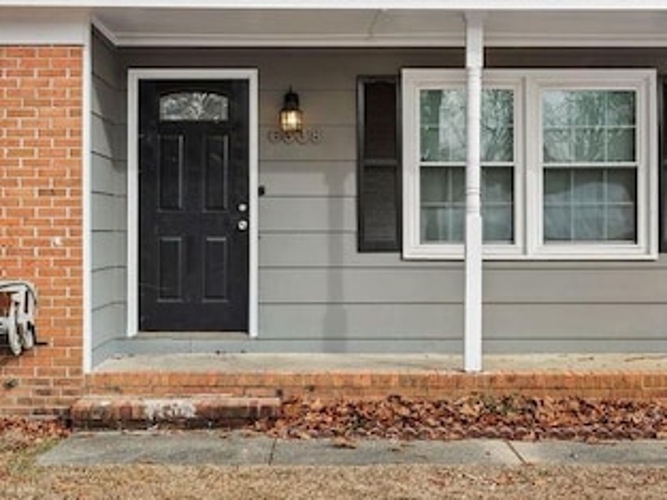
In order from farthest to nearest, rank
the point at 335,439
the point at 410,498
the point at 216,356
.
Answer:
the point at 216,356, the point at 335,439, the point at 410,498

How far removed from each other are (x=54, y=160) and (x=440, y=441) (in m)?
3.02

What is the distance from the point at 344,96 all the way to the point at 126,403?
2.87 metres

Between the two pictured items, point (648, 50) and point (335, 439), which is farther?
point (648, 50)

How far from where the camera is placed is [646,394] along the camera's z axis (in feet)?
21.4

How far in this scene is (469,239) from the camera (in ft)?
21.6

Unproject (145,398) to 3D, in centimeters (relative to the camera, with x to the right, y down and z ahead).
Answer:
(-122, 97, 634)

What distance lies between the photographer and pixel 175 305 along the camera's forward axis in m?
7.51

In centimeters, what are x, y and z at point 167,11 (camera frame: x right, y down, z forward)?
(-111, -159, 648)

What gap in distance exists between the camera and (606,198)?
303 inches

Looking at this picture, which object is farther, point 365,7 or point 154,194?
point 154,194

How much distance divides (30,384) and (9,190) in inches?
49.9

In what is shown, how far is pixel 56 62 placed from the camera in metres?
6.32

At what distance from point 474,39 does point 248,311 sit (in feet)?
8.65

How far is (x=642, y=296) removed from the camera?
7.63 m

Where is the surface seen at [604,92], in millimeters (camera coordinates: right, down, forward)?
(2091, -1223, 7697)

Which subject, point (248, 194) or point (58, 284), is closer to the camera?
point (58, 284)

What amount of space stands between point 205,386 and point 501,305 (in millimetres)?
2479

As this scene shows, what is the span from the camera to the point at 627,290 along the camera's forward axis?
762 centimetres

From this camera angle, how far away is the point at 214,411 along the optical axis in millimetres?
6172

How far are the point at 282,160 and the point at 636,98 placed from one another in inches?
109

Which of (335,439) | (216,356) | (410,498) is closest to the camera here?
(410,498)

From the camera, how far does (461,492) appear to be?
4.80 meters
